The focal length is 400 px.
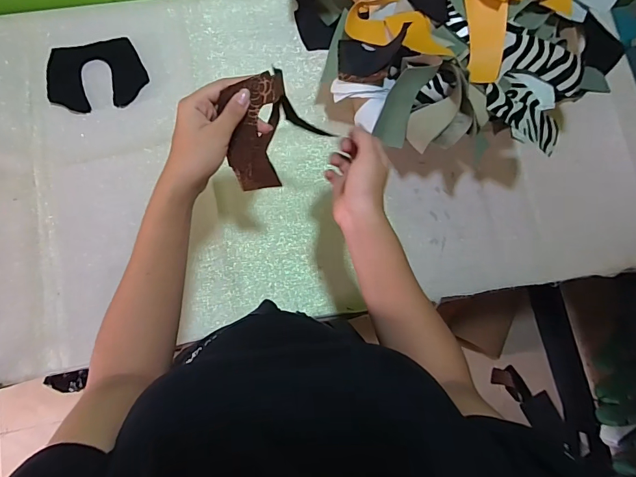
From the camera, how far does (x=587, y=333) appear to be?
1.211 meters

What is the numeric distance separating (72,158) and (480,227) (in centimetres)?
67.9

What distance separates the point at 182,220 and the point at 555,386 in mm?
1501

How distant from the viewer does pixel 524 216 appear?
71.2cm

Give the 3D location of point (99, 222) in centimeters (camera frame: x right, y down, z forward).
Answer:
(-35.0, -2.6, 60.1)

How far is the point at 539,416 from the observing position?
1.389 meters

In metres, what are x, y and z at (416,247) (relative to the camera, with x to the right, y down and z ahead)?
(0.159, 0.015, 0.670)

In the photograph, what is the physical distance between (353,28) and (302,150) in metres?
0.191

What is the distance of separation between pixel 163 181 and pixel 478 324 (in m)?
1.288

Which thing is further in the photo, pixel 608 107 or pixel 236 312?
pixel 608 107

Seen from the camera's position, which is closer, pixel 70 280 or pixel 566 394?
pixel 70 280

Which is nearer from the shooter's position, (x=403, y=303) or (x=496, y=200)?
(x=403, y=303)

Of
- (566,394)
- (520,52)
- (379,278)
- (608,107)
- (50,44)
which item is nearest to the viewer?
(379,278)

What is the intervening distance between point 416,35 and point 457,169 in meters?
0.237

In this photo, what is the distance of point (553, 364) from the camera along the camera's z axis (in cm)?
143.6

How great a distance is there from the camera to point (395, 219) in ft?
2.221

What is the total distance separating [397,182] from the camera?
68.5 centimetres

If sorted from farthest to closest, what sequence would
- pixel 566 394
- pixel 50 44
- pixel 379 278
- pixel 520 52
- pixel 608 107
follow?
pixel 566 394 > pixel 608 107 > pixel 50 44 > pixel 520 52 > pixel 379 278

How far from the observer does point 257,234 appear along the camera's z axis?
0.636 m

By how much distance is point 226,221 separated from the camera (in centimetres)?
63.4

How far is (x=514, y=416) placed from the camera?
4.601 ft

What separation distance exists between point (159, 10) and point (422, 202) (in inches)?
22.38

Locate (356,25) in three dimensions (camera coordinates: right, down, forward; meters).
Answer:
(0.053, -0.304, 0.569)
